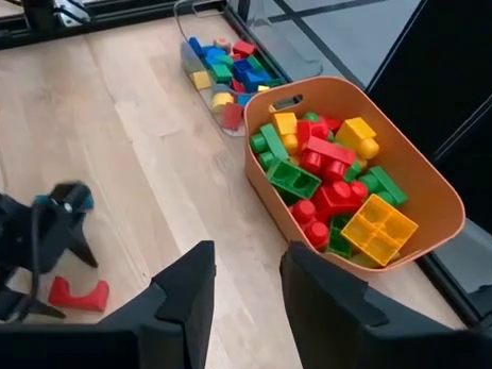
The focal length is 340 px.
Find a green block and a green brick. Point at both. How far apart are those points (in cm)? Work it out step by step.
Green block: pixel (291, 179), depth ≈ 44.2 cm
Green brick: pixel (220, 72), depth ≈ 61.2 cm
Gap across the image ≈ 21.6 cm
Depth gap = 61.2 - 44.2 = 17.0 cm
Distance = √(gap across the image² + depth gap²) = √(21.6² + 17.0²) = 27.5 cm
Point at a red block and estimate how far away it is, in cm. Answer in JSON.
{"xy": [90, 302], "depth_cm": 39.5}
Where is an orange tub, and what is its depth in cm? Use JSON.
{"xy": [334, 97], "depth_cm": 52.0}
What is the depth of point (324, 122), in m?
0.497
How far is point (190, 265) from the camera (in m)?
0.084
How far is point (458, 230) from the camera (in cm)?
38.4
